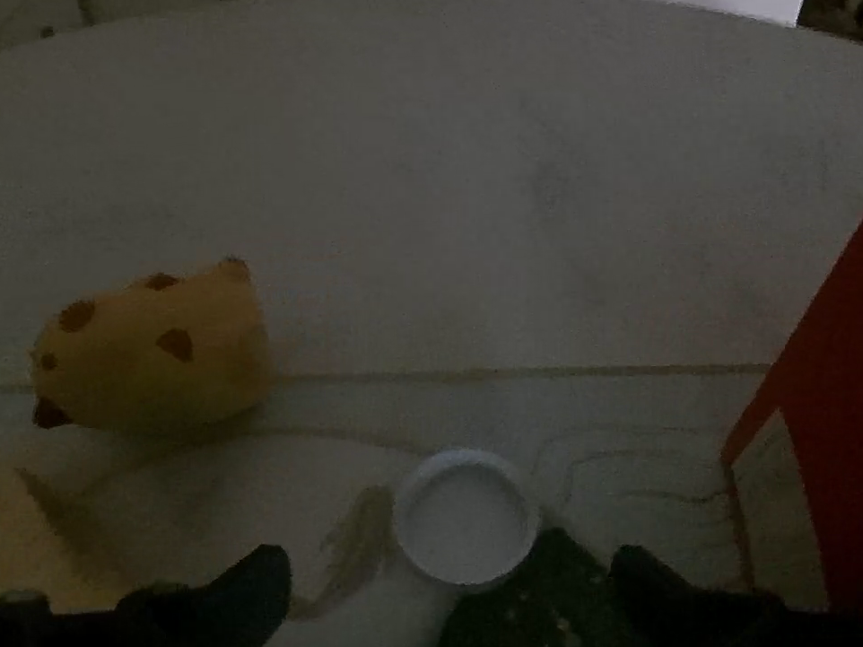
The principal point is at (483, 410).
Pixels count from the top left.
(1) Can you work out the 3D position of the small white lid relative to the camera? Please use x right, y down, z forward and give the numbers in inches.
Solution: (-0.1, 1.1, 6.8)
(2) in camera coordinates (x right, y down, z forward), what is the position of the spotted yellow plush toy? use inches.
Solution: (-3.2, -0.6, 6.3)
